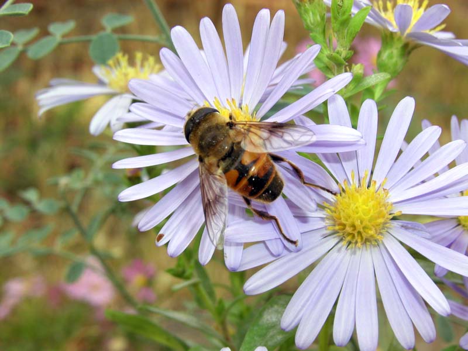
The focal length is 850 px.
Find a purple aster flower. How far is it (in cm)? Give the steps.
Pixel: (228, 97)
Edge pixels: (176, 254), (265, 11)
Span in the image = √((265 − 176)² + (254 − 11)²) = 259 px
Real span ≈ 2.9 cm
Depth = focal length × real span / span in the image = 850 × 2.9 / 259 = 9.5 cm
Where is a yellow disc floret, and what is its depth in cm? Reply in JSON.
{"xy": [360, 213], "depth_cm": 9.4}
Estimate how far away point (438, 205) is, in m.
0.09
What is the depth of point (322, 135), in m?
0.09
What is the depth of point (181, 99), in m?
0.10
